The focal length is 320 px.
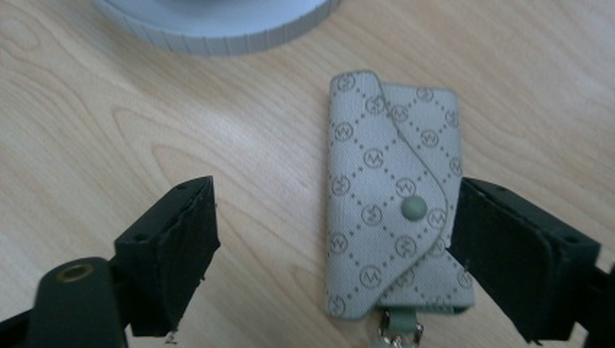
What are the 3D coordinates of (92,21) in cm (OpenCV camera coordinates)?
(-11.4, -8.1, 16.6)

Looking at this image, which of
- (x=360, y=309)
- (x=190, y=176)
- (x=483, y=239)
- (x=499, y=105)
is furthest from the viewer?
(x=499, y=105)

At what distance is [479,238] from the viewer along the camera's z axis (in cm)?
7.9

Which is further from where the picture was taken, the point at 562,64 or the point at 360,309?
the point at 562,64

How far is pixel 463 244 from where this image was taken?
0.280ft

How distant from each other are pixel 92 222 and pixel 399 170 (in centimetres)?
14.0

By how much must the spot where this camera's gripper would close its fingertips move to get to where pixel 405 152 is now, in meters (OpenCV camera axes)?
(0.033, -0.015, 0.023)

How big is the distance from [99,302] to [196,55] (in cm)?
14.3

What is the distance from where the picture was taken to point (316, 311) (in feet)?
0.47

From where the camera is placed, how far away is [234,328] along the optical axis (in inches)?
5.44

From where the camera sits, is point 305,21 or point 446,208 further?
point 305,21

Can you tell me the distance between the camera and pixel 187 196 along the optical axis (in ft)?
0.26

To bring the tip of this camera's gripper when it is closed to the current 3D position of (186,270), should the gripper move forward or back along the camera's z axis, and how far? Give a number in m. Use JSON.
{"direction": "back", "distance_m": 0.040}

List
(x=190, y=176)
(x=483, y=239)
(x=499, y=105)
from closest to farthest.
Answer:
(x=483, y=239), (x=190, y=176), (x=499, y=105)

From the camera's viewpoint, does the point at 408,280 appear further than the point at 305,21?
No

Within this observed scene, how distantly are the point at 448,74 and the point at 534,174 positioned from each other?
0.07 m

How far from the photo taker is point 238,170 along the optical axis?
0.15 m

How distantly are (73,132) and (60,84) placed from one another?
0.03 meters

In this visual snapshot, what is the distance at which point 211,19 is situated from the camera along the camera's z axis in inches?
6.14

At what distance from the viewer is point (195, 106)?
0.525 ft

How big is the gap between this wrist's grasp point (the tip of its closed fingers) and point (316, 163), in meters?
0.05

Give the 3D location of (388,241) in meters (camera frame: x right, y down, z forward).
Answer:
(0.033, 0.027, 0.128)

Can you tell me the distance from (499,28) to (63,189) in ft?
0.82

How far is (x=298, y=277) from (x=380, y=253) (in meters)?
0.04

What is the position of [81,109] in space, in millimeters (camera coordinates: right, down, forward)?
(-111, -32, 155)

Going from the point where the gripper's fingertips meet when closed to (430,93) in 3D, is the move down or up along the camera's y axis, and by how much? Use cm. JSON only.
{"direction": "up", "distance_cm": 4.6}

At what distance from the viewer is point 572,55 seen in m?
0.19
